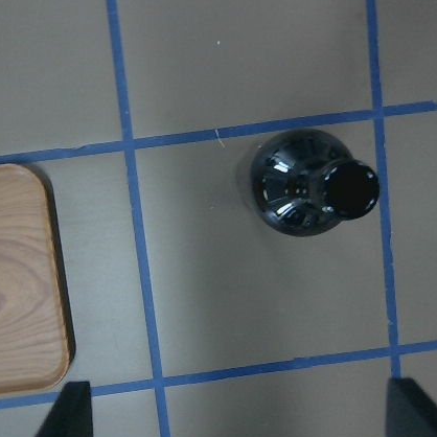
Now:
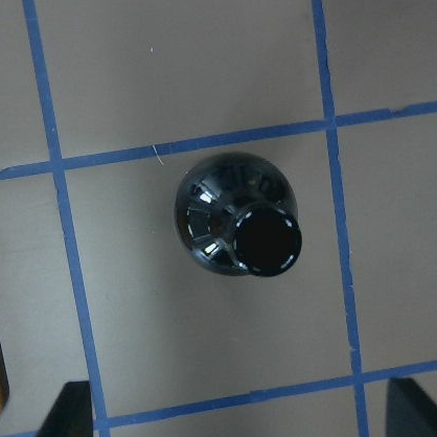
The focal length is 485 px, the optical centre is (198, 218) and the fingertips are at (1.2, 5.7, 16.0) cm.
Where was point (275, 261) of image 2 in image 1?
[360, 204]
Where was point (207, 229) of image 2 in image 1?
[284, 192]
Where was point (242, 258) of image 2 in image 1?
[330, 203]
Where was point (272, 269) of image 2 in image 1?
[358, 210]
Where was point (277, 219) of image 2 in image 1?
[360, 171]
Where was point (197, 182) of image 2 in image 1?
[270, 155]
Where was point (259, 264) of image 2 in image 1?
[345, 208]
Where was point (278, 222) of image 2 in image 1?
[361, 173]
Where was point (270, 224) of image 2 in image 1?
[354, 175]
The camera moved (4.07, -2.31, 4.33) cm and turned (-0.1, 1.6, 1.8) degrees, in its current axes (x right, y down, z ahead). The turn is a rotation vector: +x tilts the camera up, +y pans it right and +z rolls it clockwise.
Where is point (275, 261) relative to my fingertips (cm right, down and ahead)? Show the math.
In image 1: (360, 204)
Lens distortion: small
Without the rotation = (360, 204) rotated by (0.1, -1.6, -1.8) degrees = (345, 198)
Shift in x = 345 - 275 = 70 px
Pixels from centre = 345 - 198 = 147 px
Depth = (focal length × move right - pixels from centre × move ahead) / shift = (485 × 4.07 - 147 × 4.33) / 70 = (1973.95 - 636.51) / 70 = 1337.44 / 70 = 19.1 cm
Right of the camera = (x - centre x) × depth / focal length = (275 - 198) × 19.1 / 485 = 3.0 cm
Down from the camera = (y - centre y) × depth / focal length = (261 - 218) × 19.1 / 485 = 1.7 cm
Offset = (right, down, depth) - fingertips = (3.0, 1.7, 19.1) - (1.2, 5.7, 16.0) = (1.8, -4.0, 3.1) cm
If I closed now, would that point be between the fingertips? no
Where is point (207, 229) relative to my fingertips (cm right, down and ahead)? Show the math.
In image 1: (284, 192)
Lens distortion: small
Without the rotation = (284, 192) rotated by (0.1, -1.6, -1.8) degrees = (269, 189)
Shift in x = 269 - 207 = 62 px
Pixels from centre = 269 - 198 = 71 px
Depth = (focal length × move right - pixels from centre × move ahead) / shift = (485 × 4.07 - 71 × 4.33) / 62 = (1973.95 - 307.43) / 62 = 1666.52 / 62 = 26.9 cm
Right of the camera = (x - centre x) × depth / focal length = (207 - 198) × 26.9 / 485 = 0.5 cm
Down from the camera = (y - centre y) × depth / focal length = (229 - 218) × 26.9 / 485 = 0.6 cm
Offset = (right, down, depth) - fingertips = (0.5, 0.6, 26.9) - (1.2, 5.7, 16.0) = (-0.7, -5.1, 10.9) cm
If I closed now, would that point be between the fingertips? no
